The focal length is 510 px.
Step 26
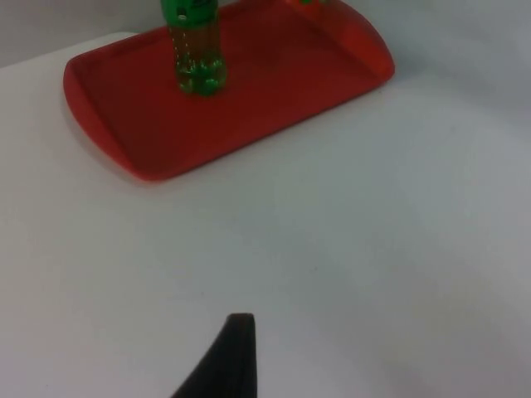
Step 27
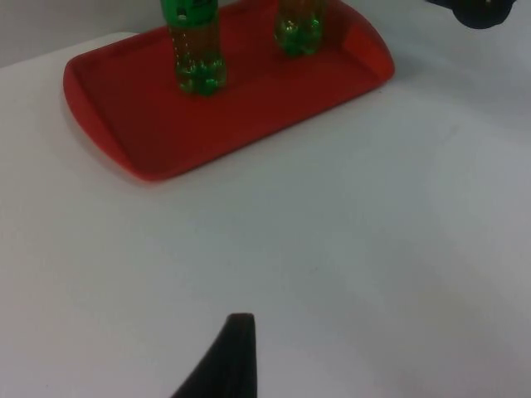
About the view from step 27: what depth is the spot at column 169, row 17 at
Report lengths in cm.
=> 54 cm
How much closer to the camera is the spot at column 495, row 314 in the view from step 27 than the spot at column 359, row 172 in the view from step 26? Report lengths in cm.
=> 11 cm
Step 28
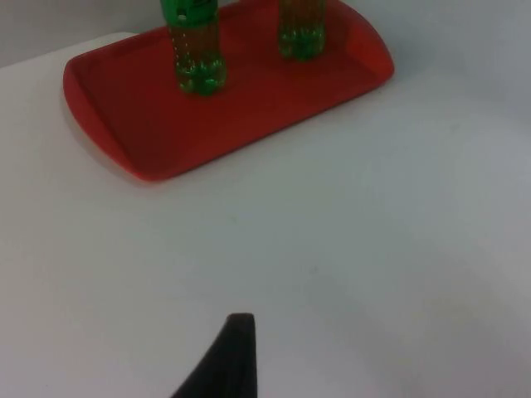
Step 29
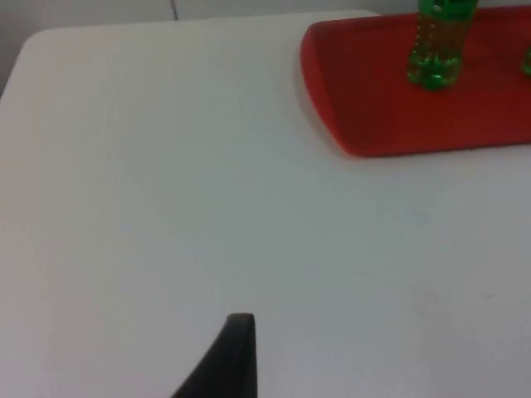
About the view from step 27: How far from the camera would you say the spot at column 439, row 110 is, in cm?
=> 60 cm
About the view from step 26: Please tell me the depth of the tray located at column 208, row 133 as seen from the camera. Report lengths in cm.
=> 57 cm
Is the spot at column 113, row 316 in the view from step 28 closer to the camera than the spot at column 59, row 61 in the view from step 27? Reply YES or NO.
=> YES
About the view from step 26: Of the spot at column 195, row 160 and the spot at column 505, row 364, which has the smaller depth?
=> the spot at column 505, row 364
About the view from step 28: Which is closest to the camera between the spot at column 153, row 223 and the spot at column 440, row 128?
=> the spot at column 153, row 223
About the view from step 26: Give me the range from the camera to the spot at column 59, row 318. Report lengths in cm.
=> 43 cm
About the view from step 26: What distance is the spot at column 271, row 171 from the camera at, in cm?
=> 54 cm
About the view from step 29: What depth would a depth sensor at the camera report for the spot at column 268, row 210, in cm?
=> 50 cm
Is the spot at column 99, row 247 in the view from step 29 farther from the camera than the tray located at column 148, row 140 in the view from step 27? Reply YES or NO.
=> NO
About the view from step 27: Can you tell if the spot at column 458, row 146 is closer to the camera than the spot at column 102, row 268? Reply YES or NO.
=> NO
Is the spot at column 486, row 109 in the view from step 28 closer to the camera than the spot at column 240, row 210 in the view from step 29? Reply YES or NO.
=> NO
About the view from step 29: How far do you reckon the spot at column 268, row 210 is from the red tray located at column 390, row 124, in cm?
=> 18 cm
